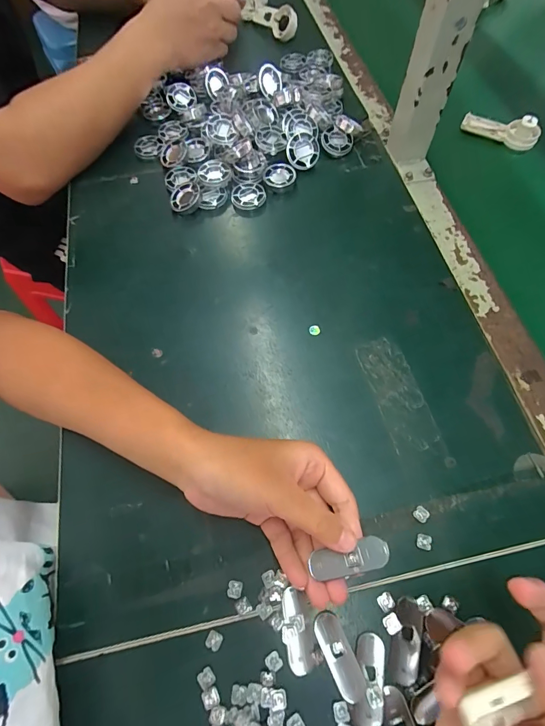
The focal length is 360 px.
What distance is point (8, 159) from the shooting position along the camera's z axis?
39.0 centimetres

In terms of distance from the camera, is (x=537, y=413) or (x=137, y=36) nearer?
(x=537, y=413)

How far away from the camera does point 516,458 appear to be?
0.294 metres

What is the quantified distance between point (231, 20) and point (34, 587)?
71.2 cm

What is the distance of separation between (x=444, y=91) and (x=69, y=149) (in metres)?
0.431

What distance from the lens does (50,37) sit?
124.1 cm

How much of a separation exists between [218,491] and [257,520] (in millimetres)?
54

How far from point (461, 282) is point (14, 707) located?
46.7cm

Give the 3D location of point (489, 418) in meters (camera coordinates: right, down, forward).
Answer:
(0.184, 0.048, 0.305)

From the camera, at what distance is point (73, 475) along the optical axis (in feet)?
0.966

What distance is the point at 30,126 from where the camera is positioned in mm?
394

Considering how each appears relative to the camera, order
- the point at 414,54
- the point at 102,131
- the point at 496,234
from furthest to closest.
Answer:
the point at 496,234 > the point at 102,131 > the point at 414,54

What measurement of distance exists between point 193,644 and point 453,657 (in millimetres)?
172

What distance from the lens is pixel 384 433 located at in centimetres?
30.4

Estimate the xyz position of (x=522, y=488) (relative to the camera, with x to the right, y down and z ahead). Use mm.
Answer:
(199, 100, 286)

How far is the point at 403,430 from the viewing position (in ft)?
1.004

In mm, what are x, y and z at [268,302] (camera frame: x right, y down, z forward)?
(-4, -62, 369)

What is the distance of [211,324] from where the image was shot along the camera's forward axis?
362 millimetres

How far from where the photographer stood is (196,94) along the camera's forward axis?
19.74 inches

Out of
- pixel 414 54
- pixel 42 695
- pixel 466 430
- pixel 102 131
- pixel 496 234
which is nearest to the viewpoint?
pixel 42 695

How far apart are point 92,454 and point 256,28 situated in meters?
0.734

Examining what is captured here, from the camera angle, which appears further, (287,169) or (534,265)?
(534,265)

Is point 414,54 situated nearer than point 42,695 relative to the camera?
No
